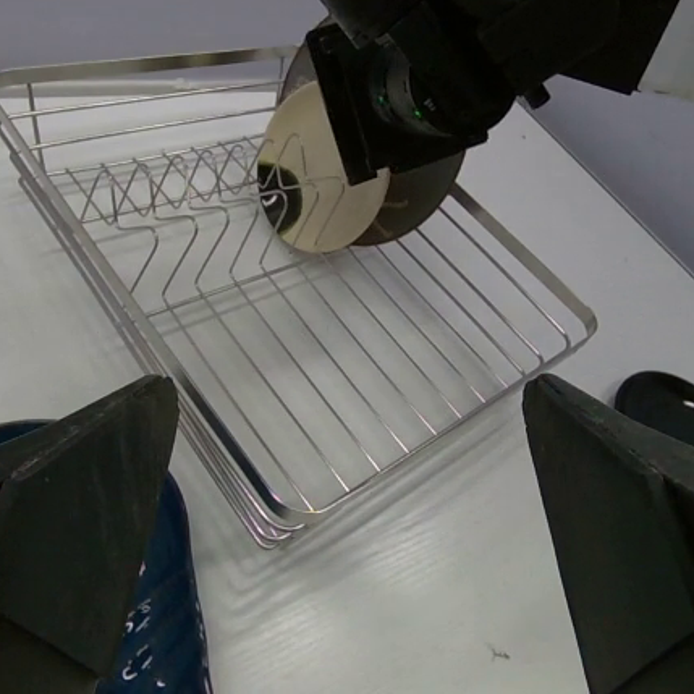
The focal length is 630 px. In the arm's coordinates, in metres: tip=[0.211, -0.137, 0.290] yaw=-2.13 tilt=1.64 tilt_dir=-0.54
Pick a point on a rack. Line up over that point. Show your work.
Rack: pixel (325, 369)
Where the gripper would land: (212, 669)
Gap right in the picture ≈ 0.055 m
Gap up in the picture ≈ 0.230 m
Picture right, in the arm's axes = (cos(yaw), sin(yaw)) = (cos(-2.13), sin(-2.13)) = (-0.531, -0.848)
Picture up, in the arm's axes = (-sin(yaw), cos(yaw)) = (0.848, -0.531)
Move = gap right × picture right + gap up × picture up = 0.055 × (-0.531, -0.848) + 0.230 × (0.848, -0.531) = (0.166, -0.169) m
New position = tip + move = (0.211, -0.137) + (0.166, -0.169) = (0.377, -0.306) m
Distance to move = √(0.166² + (-0.169)²) = 0.237 m
Lined up before moving (within 0.02 m)? 0.237 ≥ 0.02, so no
